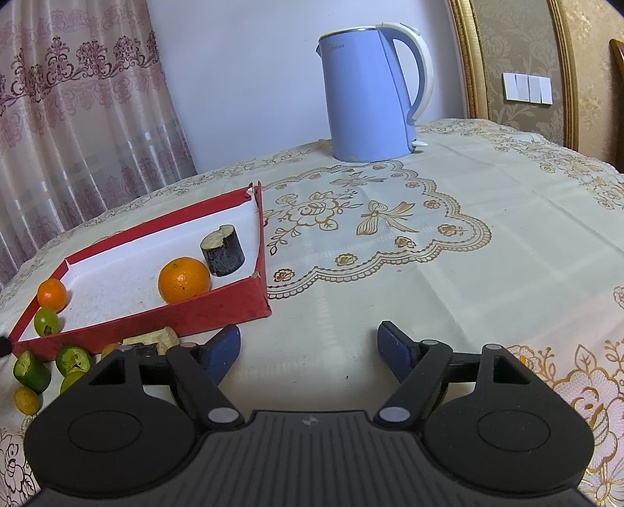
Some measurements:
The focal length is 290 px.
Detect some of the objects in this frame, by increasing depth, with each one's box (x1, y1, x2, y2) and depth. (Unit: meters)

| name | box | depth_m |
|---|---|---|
| green lime | [55, 346, 91, 377] | 0.161 |
| red box | [9, 183, 271, 361] | 0.185 |
| orange fruit | [158, 257, 210, 304] | 0.205 |
| dark cylindrical chunk | [200, 225, 245, 277] | 0.238 |
| blue electric kettle | [316, 23, 434, 162] | 0.411 |
| white light switch | [516, 74, 530, 102] | 0.569 |
| white light switch | [503, 73, 519, 101] | 0.603 |

